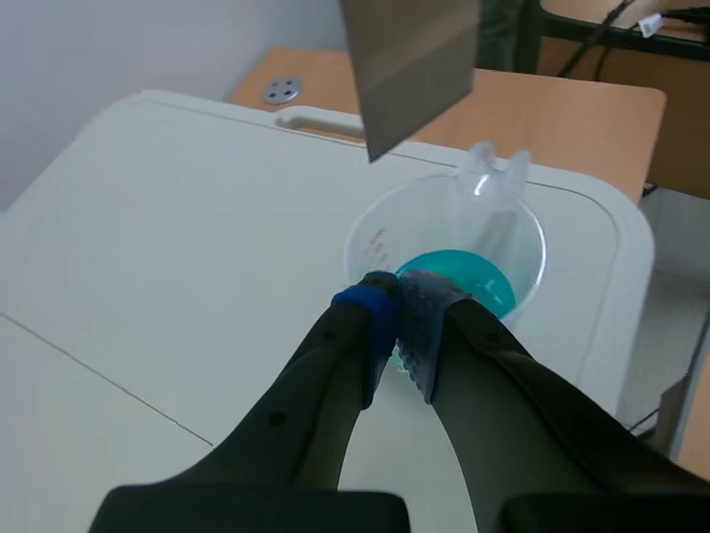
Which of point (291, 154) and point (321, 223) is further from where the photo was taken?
point (291, 154)

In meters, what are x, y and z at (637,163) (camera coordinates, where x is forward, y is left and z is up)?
(0.608, -0.392, 0.157)

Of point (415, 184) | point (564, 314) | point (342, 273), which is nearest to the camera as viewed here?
point (415, 184)

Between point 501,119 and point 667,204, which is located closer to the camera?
point 501,119

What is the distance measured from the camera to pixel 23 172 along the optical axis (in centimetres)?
54.8

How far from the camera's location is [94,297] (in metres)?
0.37

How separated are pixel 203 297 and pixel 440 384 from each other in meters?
0.27

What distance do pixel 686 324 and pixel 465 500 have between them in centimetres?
116.4

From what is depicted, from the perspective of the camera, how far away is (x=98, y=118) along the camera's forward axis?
1.660ft

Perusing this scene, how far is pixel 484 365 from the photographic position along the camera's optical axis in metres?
0.09

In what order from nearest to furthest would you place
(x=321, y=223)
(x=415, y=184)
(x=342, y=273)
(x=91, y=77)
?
1. (x=415, y=184)
2. (x=342, y=273)
3. (x=321, y=223)
4. (x=91, y=77)

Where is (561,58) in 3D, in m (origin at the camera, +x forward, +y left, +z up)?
(0.854, -0.401, 0.428)

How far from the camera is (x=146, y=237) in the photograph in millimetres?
391

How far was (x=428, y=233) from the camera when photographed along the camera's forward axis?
0.27 m

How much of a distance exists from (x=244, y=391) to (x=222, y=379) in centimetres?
2.1

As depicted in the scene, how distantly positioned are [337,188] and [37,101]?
1.440 feet

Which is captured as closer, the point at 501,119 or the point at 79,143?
the point at 79,143

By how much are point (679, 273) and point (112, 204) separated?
4.375ft

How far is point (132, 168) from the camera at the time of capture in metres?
0.45

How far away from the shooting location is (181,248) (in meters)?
0.38

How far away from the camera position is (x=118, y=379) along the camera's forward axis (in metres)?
0.32

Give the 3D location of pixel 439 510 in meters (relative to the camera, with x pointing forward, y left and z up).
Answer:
(0.232, -0.043, -0.126)

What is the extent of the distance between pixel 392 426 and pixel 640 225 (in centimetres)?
20.9
